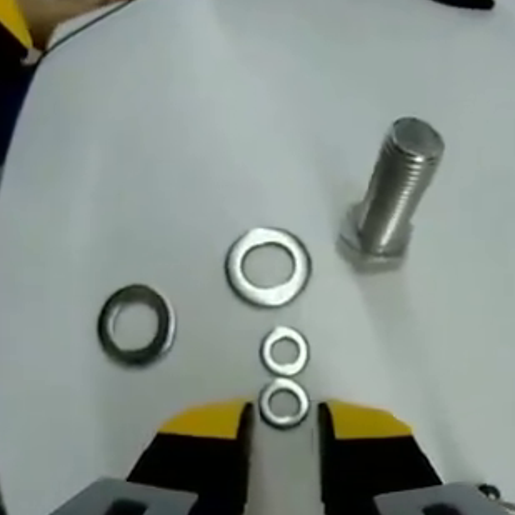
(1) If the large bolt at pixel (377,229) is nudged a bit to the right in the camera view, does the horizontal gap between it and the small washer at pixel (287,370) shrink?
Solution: no
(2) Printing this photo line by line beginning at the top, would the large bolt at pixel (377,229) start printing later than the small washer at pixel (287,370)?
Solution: no
